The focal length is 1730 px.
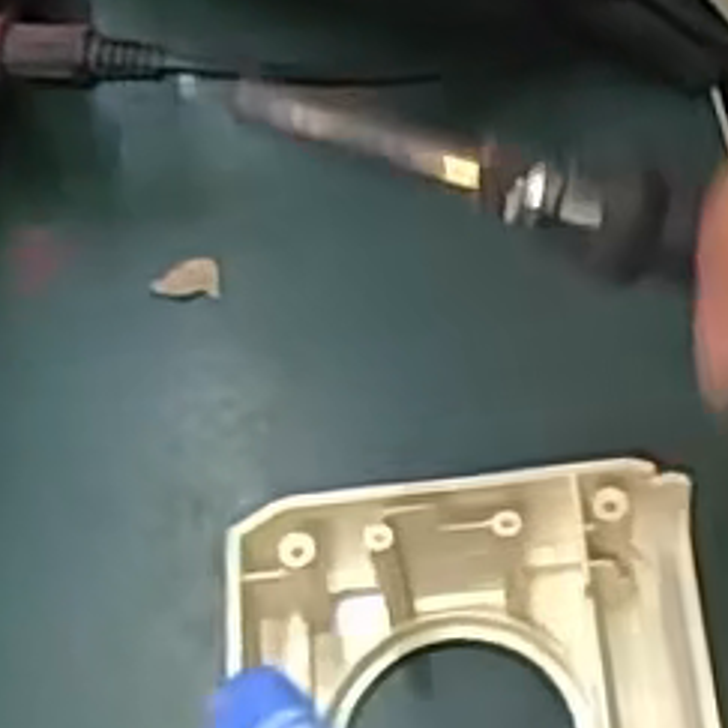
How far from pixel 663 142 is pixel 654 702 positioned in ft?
0.496

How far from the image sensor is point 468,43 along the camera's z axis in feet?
1.391

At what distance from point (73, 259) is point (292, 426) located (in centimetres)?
6.7

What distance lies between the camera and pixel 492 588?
0.362 m

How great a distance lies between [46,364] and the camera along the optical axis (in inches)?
15.69

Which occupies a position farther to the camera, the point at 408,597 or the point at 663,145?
the point at 663,145

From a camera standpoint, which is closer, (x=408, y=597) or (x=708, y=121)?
(x=408, y=597)

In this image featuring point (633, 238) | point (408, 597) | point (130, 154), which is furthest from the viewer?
point (130, 154)

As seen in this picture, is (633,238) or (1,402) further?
(1,402)

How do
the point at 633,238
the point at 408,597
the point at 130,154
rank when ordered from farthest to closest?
the point at 130,154
the point at 408,597
the point at 633,238

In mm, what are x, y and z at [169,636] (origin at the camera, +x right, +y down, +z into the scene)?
(-39, 54, 364)

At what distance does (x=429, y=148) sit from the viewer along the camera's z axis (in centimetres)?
28.7

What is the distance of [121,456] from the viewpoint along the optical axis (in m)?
0.386

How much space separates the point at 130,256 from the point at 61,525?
67mm

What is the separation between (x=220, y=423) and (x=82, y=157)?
75mm

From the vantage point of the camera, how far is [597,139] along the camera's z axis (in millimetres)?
431

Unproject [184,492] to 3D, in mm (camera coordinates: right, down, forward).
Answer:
(-38, 27, 379)

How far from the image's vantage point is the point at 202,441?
38.7 cm

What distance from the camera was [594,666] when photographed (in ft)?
1.133

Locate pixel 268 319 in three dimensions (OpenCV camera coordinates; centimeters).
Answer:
(-2.2, -1.1, 40.4)

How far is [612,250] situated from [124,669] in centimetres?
14.2

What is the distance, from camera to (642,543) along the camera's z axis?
1.151 ft

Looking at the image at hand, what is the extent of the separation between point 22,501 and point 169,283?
0.060m
